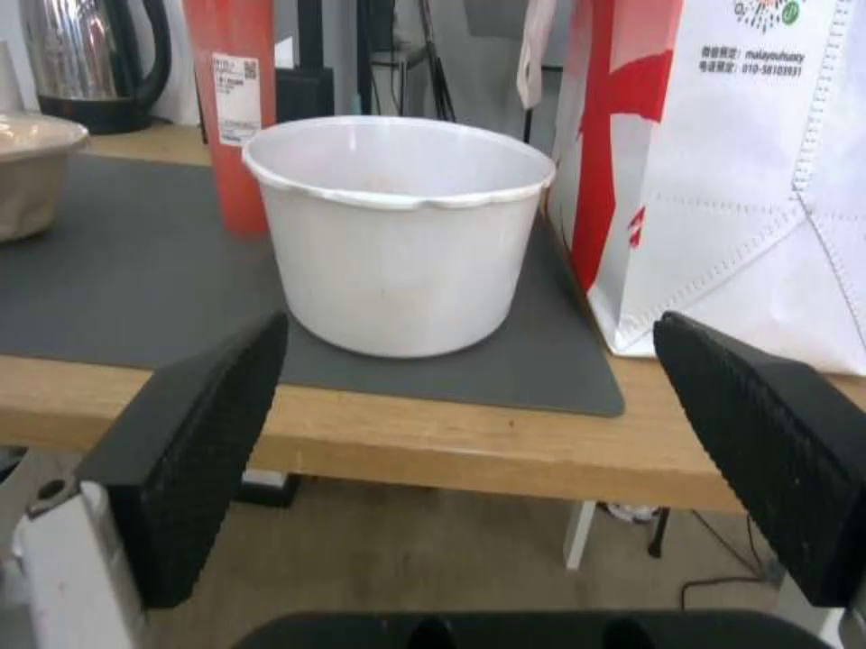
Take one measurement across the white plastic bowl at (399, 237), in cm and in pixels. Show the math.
Real size ≈ 17.1 cm
Edges: (270, 229), (525, 246)
Size in pixels = √((525 − 270)² + (246 − 229)²) = 256 px
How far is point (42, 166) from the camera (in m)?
0.38
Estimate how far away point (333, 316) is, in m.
0.29
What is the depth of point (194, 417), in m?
0.08
